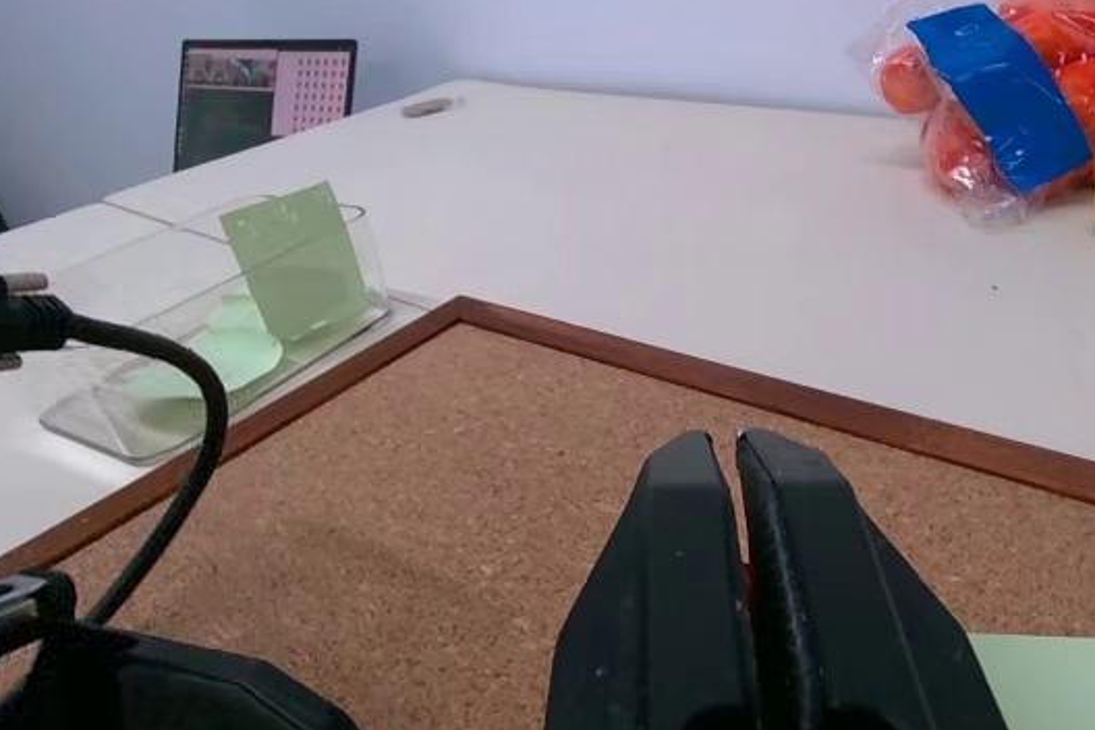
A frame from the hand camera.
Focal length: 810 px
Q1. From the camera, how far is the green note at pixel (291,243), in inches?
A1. 13.9 in

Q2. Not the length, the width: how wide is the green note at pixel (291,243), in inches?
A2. 1.9 in

